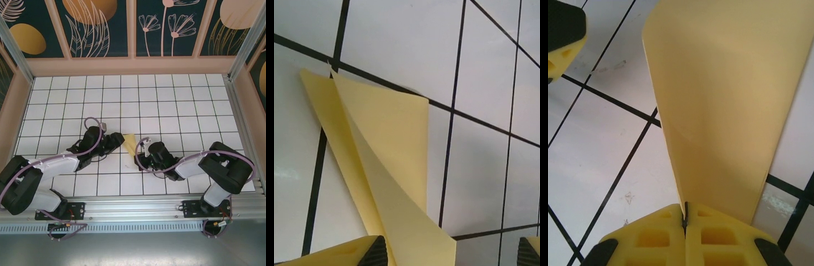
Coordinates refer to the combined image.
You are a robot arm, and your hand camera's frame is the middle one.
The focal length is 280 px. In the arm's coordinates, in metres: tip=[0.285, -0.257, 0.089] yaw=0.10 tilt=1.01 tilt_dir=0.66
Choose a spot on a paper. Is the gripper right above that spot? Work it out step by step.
Paper: pixel (389, 158)
Where the gripper would land: (323, 214)
Error right in the picture: about 0.042 m
Error up in the picture: about 0.027 m
Picture right, in the arm's axes = (cos(yaw), sin(yaw)) = (cos(0.10), sin(0.10)) = (0.995, 0.100)
Picture up, in the arm's axes = (-sin(yaw), cos(yaw)) = (-0.100, 0.995)
Move = error right * picture right + error up * picture up = 0.042 * (0.995, 0.100) + 0.027 * (-0.100, 0.995) = (0.039, 0.031) m
Goal = tip + move = (0.285, -0.257) + (0.039, 0.031) = (0.324, -0.226) m
Length of the move = sqrt(0.039^2 + 0.031^2) = 0.050 m
Lined up (within 0.02 m)? 0.050 >= 0.02, so no
